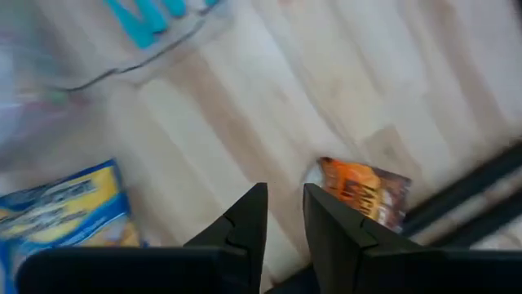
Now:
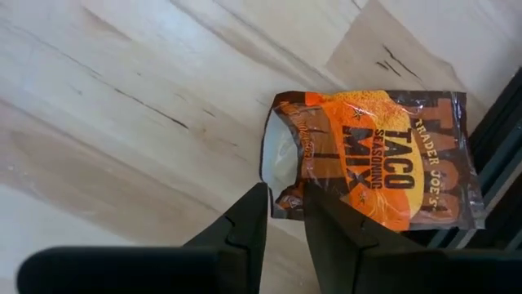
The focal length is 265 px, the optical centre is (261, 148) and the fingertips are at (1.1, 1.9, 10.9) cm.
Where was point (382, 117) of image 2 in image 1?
[365, 178]
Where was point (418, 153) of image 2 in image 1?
[378, 200]
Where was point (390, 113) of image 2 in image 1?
[369, 177]
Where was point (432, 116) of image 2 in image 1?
[390, 185]
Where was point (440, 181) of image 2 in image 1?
[384, 216]
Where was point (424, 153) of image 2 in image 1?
[381, 202]
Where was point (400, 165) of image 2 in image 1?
[366, 202]
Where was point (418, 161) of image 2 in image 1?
[376, 204]
